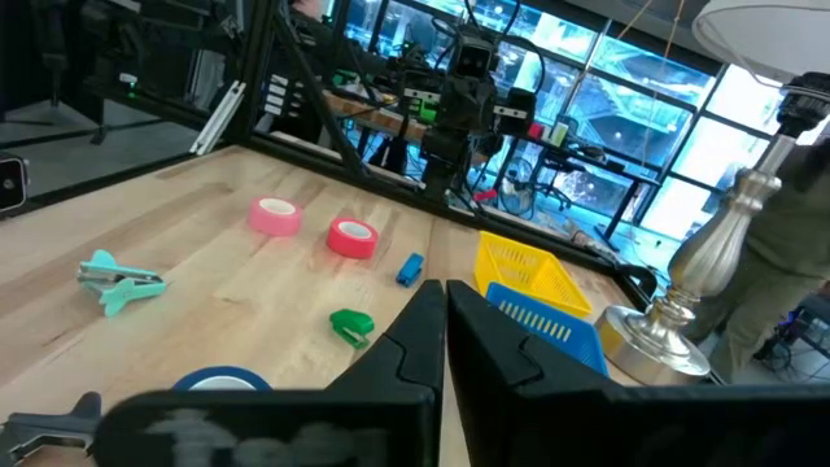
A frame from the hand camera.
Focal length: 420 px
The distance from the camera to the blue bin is 16.8 inches.
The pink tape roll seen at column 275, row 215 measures 2.3 inches across.
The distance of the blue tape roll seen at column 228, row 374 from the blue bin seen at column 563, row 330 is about 12.4 inches.
